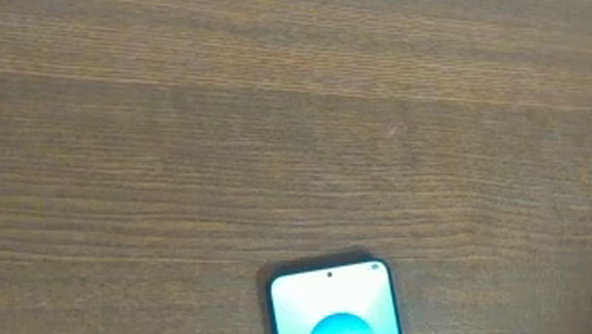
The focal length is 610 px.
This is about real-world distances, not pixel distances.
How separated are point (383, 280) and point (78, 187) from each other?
182 mm

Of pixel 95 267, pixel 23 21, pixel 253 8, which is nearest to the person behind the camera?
pixel 95 267

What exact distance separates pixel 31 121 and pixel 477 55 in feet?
0.950

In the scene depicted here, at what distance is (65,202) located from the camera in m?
0.339

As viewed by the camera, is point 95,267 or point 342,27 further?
point 342,27

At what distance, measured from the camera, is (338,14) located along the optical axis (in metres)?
0.410

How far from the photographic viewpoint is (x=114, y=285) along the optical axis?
33.4 cm

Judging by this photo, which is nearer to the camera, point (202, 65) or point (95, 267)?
point (95, 267)

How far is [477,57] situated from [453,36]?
0.022 meters

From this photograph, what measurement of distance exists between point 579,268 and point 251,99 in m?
0.249

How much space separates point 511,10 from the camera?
446 mm

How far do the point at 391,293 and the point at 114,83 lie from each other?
203 millimetres

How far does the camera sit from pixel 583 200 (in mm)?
421

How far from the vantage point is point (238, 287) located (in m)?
0.349

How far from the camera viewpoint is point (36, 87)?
352mm

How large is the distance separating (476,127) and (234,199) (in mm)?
172

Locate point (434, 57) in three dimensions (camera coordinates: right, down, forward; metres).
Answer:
(0.094, -0.073, 0.420)

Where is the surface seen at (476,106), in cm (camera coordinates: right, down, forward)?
(12.3, -4.1, 41.9)

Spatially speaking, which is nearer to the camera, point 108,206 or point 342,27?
point 108,206

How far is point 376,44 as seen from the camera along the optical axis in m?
0.411

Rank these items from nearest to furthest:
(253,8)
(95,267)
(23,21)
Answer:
1. (95,267)
2. (23,21)
3. (253,8)

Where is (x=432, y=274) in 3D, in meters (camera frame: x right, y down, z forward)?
(0.087, 0.068, 0.380)

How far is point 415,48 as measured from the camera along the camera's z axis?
0.418 meters
